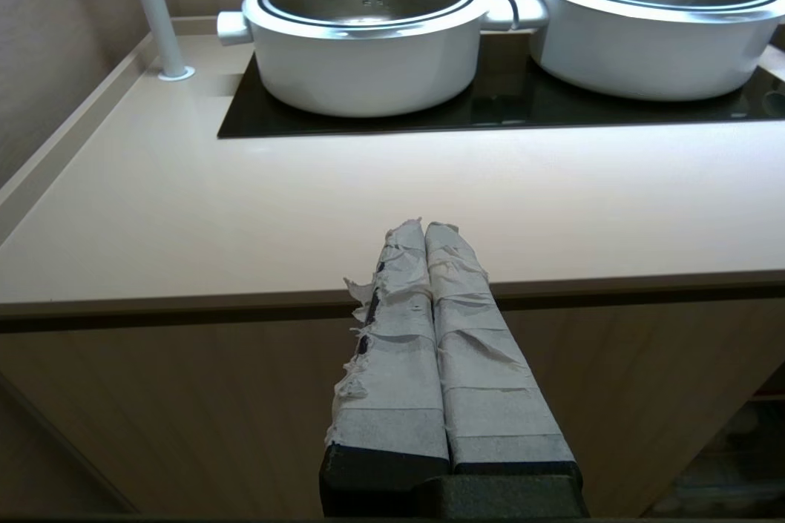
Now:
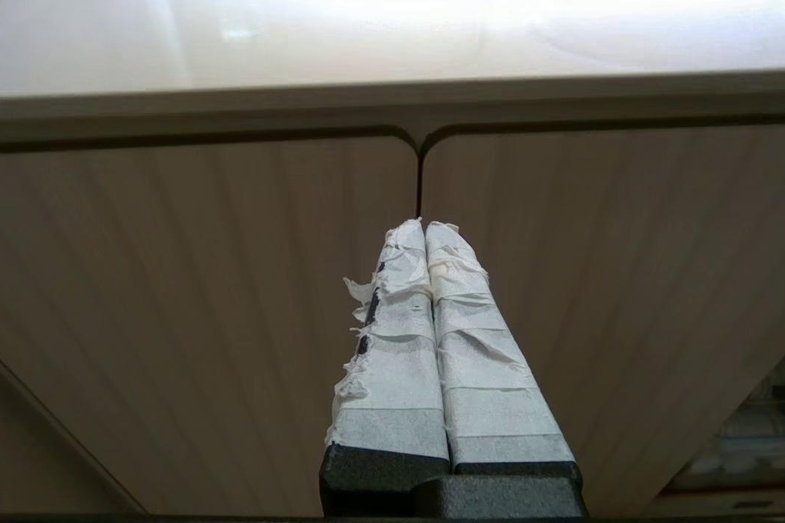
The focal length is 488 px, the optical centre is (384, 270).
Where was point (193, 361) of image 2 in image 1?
[231, 449]
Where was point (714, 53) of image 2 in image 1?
[634, 250]
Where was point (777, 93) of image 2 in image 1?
[678, 282]
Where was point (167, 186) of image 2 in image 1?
[225, 345]
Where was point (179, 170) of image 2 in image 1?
[235, 336]
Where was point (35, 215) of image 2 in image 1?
[123, 361]
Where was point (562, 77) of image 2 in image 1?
[518, 279]
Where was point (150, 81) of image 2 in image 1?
[217, 279]
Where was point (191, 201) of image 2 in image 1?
[242, 353]
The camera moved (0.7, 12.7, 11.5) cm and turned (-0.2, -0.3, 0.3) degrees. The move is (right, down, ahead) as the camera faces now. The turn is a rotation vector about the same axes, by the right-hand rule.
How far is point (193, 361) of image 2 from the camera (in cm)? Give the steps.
In image 1: (231, 449)
Lens distortion: small
With the camera's turn undone = (231, 449) rotated by (0.2, 0.3, -0.3) degrees = (235, 448)
Parallax in y = 448 - 361 = 87 px
Pixels from centre = 448 - 270 = 178 px
Depth = (focal length * move down - pixels from centre * move ahead) / parallax = (488 * 12.7 - 178 * 11.5) / 87 = (6197.6 - 2047) / 87 = 4150.6 / 87 = 47.7 cm
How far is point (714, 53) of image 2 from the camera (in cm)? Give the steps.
In image 1: (634, 250)
Lens distortion: small
With the camera's turn undone = (634, 250) rotated by (0.2, 0.3, -0.3) degrees = (637, 247)
Parallax in y = 247 - 53 = 194 px
Pixels from centre = 247 - 270 = -23 px
Depth = (focal length * move down - pixels from centre * move ahead) / parallax = (488 * 12.7 - (-23) * 11.5) / 194 = (6197.6 - (-264.5)) / 194 = 6462.1 / 194 = 33.3 cm
